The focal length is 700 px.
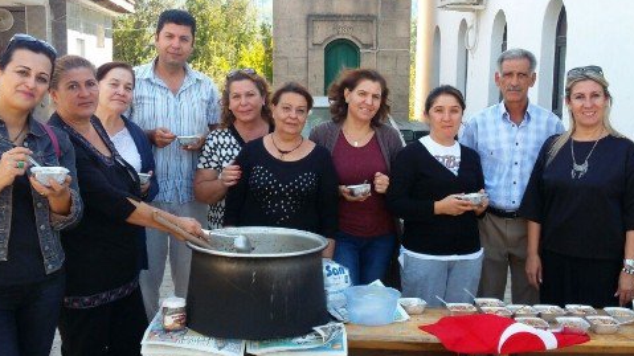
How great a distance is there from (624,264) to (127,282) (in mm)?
2532

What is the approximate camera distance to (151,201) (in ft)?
14.1

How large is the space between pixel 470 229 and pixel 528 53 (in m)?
1.14

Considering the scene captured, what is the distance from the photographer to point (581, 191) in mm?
3584

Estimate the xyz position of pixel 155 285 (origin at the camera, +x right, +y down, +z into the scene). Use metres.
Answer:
(-1.00, 0.66, 4.41)

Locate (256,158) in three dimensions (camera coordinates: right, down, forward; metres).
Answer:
(-0.33, -0.11, 3.82)

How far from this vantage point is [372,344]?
331 cm

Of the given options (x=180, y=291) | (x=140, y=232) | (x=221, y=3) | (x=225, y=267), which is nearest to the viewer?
(x=225, y=267)

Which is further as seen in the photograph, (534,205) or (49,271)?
(534,205)

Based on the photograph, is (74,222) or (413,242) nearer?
(74,222)

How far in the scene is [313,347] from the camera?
2971 mm

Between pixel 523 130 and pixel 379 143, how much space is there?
0.91 metres

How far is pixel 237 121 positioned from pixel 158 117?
1.76 feet

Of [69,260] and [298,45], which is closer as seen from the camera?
[69,260]

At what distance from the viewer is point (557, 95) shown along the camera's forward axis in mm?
9046

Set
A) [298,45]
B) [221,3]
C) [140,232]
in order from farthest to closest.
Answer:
[221,3] > [298,45] > [140,232]

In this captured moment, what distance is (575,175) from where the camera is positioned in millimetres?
3613

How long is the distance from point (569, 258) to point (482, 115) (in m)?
1.07

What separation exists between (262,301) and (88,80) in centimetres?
132

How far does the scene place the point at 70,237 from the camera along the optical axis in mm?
3210

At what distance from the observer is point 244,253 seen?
2.94 m

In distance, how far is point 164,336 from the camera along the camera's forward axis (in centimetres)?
303

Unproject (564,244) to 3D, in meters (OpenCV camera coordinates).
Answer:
(1.31, 0.35, 3.68)
